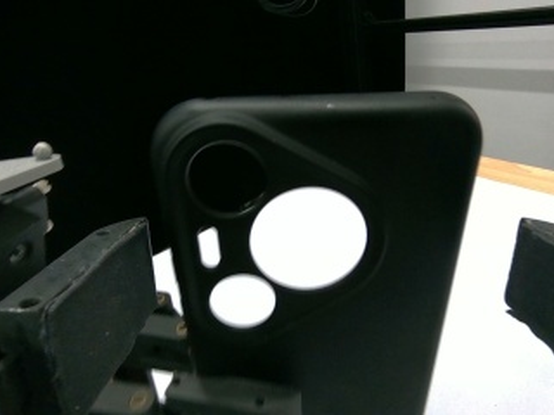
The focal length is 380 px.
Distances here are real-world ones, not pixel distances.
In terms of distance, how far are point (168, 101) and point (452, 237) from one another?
117.6cm

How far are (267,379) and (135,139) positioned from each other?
1.127 meters

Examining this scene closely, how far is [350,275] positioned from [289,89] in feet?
4.583

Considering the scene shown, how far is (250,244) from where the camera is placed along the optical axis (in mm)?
74

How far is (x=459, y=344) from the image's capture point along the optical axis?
0.856 feet

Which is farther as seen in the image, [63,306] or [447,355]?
[447,355]

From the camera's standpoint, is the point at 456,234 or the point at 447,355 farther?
the point at 447,355

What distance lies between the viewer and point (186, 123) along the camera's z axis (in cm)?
6.7

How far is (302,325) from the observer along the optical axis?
0.276 ft

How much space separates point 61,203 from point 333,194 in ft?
3.747

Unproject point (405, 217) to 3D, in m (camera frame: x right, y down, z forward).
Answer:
(0.025, 0.002, 0.071)

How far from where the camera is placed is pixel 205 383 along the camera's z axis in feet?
0.315

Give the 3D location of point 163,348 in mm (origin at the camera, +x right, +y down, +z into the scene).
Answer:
(-40, 51, 137)

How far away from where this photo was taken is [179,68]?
1.135m

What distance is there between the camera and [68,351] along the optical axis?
7.3 cm

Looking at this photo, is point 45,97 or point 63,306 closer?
point 63,306

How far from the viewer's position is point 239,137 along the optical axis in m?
0.067
